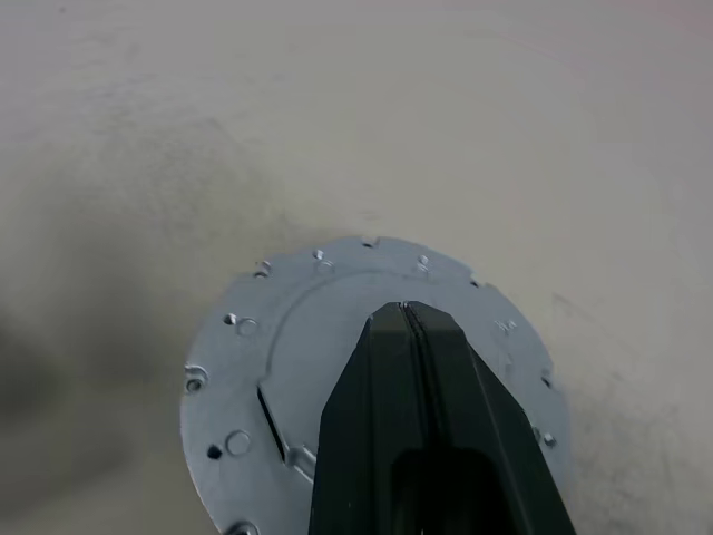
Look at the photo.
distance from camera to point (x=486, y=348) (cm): 11
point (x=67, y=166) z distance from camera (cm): 18
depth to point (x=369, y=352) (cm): 7
